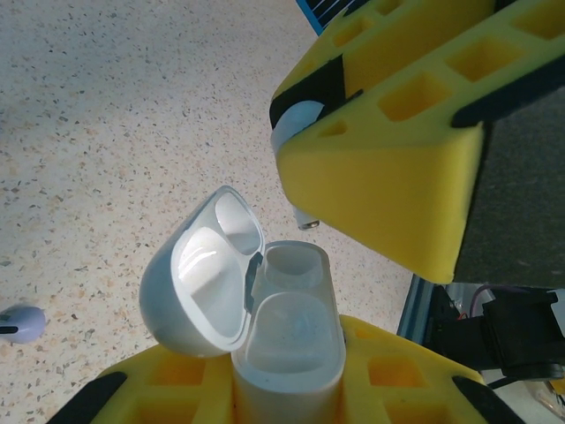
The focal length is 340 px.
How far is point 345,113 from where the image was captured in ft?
0.21

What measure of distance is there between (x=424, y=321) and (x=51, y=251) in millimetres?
435

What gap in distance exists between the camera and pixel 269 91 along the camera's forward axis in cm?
40.8

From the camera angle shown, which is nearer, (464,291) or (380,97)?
(380,97)

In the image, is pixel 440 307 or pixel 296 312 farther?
pixel 440 307

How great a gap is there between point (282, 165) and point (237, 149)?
26.3cm

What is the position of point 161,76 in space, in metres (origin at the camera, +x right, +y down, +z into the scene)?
(-0.104, -0.116, 0.295)

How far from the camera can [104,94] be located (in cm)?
24.7

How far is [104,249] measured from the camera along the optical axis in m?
0.21

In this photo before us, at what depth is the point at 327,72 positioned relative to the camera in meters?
0.08

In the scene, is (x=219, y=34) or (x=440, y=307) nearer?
(x=219, y=34)

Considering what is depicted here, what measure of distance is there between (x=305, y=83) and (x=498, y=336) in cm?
41.9

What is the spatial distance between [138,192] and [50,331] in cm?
10.0

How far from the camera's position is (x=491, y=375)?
42.4 centimetres

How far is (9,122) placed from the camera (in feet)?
0.64

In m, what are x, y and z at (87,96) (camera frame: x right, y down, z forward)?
(-0.135, -0.080, 0.237)

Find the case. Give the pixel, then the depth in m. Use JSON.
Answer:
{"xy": [282, 327], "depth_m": 0.070}

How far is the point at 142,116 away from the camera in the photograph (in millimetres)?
264
